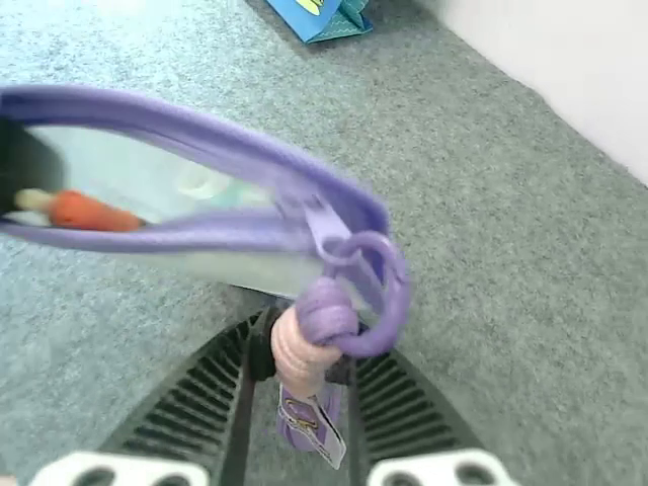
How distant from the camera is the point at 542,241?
360 millimetres

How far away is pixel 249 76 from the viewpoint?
42.3cm

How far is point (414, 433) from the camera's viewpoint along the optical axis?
0.291ft

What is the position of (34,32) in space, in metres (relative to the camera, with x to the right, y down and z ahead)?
(-0.280, -0.197, 0.426)

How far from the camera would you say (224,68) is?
42.6 cm

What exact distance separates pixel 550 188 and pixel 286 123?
0.762 feet

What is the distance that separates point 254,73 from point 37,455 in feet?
1.108

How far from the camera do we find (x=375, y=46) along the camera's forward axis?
460 millimetres

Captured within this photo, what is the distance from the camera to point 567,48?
15.45 inches

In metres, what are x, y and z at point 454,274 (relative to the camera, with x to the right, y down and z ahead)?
(0.088, 0.023, 0.337)

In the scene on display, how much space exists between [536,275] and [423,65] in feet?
0.776

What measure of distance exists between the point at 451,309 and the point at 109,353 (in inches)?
8.91

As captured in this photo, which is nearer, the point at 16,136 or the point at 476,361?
the point at 16,136

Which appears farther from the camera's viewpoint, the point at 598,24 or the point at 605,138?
the point at 605,138

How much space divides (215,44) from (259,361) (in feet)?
1.328

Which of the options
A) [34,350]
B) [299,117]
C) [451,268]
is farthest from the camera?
[299,117]

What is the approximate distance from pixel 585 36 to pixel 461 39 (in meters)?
0.132

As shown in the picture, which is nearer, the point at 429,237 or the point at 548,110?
the point at 429,237

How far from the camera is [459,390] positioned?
0.294m

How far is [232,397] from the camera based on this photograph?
0.097 meters

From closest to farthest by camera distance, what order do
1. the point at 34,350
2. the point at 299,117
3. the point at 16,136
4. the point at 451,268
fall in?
the point at 16,136 → the point at 34,350 → the point at 451,268 → the point at 299,117

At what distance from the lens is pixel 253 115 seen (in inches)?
15.69

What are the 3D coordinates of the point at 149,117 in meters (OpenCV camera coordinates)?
(-0.048, -0.033, 0.119)
